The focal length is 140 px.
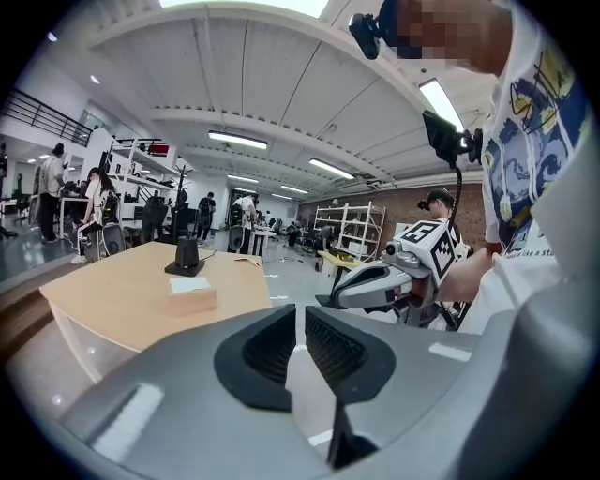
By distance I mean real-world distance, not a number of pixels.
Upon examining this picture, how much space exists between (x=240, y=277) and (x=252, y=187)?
17.423 feet

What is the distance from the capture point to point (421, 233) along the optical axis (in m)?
0.185

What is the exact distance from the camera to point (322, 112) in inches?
69.22

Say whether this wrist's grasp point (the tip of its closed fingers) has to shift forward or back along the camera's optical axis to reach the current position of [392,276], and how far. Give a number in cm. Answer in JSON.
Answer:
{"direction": "forward", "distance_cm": 6.6}

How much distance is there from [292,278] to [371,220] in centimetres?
255.9

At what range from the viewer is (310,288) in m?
2.477

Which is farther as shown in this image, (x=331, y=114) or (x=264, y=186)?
(x=264, y=186)

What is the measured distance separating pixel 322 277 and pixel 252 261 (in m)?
2.333

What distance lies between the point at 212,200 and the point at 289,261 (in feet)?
9.690

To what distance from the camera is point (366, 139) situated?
2.175 meters

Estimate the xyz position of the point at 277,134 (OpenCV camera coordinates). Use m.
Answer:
(-0.425, -1.971, 2.306)

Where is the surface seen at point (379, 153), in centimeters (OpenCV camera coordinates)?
(168.7, -181.1, 249.9)

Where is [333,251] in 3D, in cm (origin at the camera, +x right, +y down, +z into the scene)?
(49.4, 19.4, 203.2)

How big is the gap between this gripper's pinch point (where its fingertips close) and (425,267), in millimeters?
180

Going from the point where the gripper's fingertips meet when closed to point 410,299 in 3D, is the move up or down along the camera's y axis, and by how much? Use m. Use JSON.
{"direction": "down", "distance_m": 0.041}

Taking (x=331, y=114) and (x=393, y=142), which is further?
(x=393, y=142)

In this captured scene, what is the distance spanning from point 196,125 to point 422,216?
535.3cm

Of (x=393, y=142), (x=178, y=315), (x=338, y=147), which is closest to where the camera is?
(x=178, y=315)

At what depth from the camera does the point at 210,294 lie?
422mm

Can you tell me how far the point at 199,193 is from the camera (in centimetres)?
470.6

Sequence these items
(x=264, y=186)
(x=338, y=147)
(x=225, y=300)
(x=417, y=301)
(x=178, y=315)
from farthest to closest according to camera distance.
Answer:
(x=264, y=186) > (x=338, y=147) > (x=225, y=300) > (x=178, y=315) > (x=417, y=301)

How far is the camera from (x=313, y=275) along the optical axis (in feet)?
10.383

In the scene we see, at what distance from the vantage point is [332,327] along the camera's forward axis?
0.069 m

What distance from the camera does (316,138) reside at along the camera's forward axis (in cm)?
251.7

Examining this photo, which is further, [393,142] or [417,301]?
[393,142]

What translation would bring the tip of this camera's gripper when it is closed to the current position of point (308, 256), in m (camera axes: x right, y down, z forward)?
(0.316, 0.566, 4.731)

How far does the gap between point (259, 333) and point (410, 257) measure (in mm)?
217
